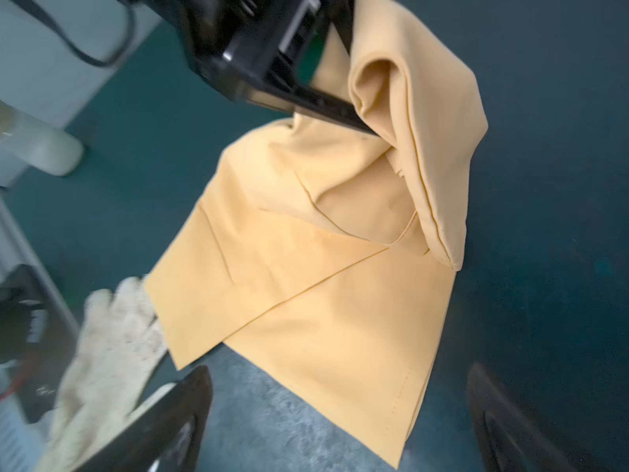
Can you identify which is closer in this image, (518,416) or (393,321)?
(518,416)

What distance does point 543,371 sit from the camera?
183 millimetres

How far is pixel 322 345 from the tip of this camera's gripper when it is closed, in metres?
0.15

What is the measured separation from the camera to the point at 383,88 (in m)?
0.11

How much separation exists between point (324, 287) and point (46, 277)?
14.92 inches

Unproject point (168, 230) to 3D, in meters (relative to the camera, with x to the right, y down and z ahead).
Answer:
(-0.177, -0.007, 0.341)

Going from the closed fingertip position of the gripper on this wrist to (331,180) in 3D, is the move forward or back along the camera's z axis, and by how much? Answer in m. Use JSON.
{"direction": "forward", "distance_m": 0.072}

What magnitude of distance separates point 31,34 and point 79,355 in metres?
0.47

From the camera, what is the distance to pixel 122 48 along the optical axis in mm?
515

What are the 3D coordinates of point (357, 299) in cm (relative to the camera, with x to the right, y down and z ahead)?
(4.1, 5.4, 24.1)

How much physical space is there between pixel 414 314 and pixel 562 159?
19.0 cm

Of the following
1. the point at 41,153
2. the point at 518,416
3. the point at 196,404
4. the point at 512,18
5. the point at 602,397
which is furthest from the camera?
the point at 41,153

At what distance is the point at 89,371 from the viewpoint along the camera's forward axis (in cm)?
30.6

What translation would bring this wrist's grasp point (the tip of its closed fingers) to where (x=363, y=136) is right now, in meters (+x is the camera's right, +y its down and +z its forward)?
(0.022, -0.102, 0.056)

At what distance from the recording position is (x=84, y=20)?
0.47 meters

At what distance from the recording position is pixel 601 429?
164 mm

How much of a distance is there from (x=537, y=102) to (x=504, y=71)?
0.161 feet

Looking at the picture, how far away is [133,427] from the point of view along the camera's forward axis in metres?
0.07

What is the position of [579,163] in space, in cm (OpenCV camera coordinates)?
(23.7, -6.1, 21.5)

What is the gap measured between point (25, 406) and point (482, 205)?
1.659 feet

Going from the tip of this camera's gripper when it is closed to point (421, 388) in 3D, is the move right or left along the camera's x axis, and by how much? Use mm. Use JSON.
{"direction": "right", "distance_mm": 78}

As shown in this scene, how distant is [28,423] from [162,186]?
26.8 centimetres

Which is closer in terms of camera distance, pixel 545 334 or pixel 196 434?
pixel 196 434

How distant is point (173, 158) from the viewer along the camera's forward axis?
15.00 inches

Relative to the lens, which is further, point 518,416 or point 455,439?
point 455,439

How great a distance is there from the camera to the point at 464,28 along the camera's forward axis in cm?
29.9

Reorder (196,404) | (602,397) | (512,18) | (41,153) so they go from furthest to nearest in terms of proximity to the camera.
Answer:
1. (41,153)
2. (512,18)
3. (602,397)
4. (196,404)
